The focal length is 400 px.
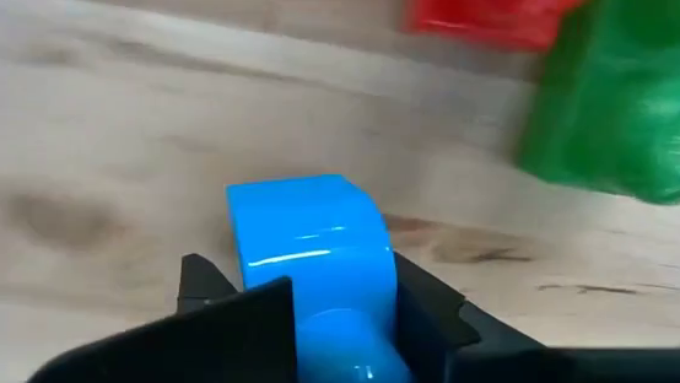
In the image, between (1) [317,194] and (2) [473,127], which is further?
(2) [473,127]

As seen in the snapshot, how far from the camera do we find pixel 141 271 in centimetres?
12.7

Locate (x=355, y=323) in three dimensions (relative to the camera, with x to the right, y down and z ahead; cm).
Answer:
(0.3, 2.7, 7.9)

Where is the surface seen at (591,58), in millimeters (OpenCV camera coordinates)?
(54, -29, 87)

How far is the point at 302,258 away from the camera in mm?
78

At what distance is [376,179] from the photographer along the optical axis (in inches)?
4.72

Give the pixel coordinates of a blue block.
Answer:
[316, 266]

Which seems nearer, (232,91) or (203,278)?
(203,278)

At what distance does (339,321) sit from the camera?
0.079m

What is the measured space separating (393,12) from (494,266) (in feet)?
0.273

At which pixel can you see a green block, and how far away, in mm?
(622, 101), 83 mm

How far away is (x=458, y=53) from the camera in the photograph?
0.110 meters

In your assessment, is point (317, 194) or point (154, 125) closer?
point (317, 194)

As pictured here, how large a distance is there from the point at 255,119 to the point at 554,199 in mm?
93

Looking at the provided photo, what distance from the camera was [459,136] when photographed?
11.7 centimetres

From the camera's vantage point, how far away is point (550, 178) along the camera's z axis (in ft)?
0.345

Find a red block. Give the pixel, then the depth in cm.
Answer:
(500, 9), 8.2 cm

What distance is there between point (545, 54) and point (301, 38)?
67 millimetres

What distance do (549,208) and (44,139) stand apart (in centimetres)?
15.3

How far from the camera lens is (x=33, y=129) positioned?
0.372ft
